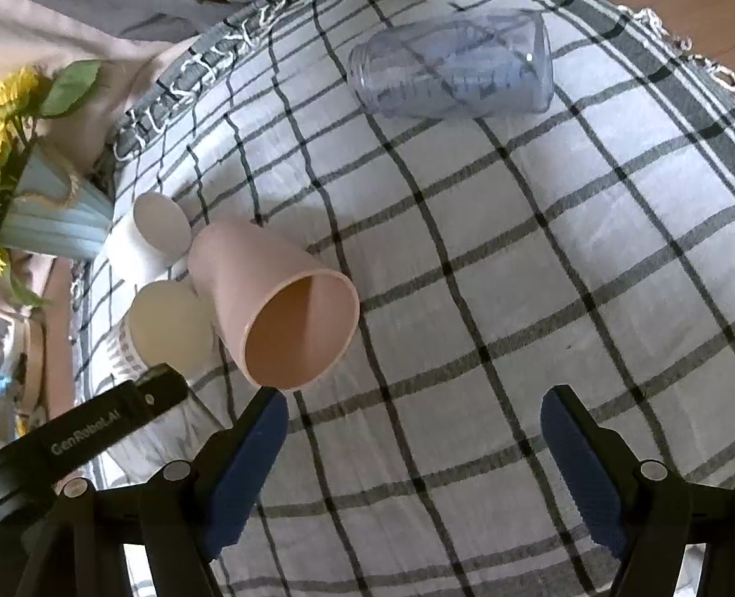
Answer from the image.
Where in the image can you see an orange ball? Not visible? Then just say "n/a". n/a
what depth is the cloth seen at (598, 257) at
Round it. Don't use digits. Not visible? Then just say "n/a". seventeen centimetres
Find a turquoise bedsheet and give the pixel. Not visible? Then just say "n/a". n/a
